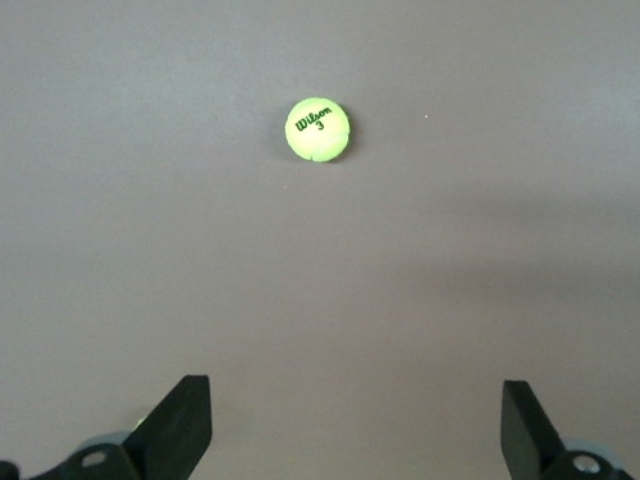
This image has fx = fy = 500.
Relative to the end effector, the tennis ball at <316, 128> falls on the left.
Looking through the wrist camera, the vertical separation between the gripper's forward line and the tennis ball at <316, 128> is 5 in up.
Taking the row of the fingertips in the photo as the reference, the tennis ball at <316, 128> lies above it.
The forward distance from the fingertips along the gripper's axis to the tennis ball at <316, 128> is 14 in.
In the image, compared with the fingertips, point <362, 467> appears lower.
